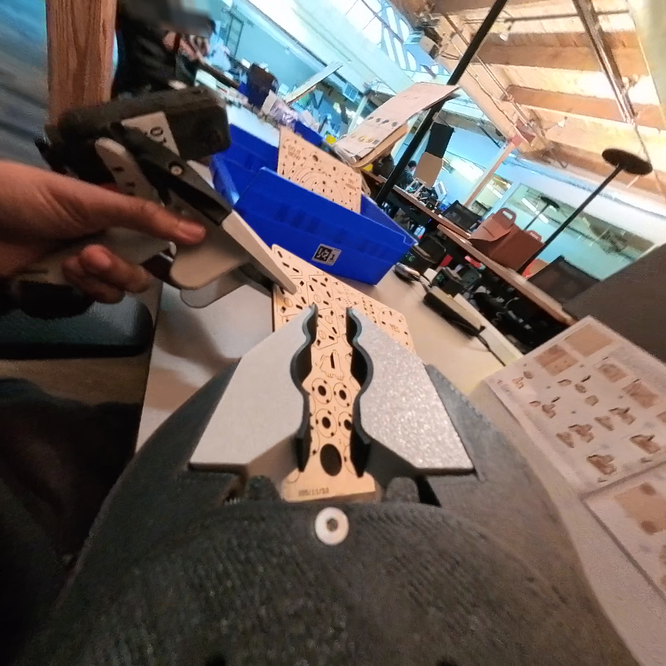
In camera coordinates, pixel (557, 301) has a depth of 86.1 inches.
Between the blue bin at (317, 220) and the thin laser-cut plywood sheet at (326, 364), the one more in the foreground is the thin laser-cut plywood sheet.
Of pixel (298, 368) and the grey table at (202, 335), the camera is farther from the grey table at (202, 335).
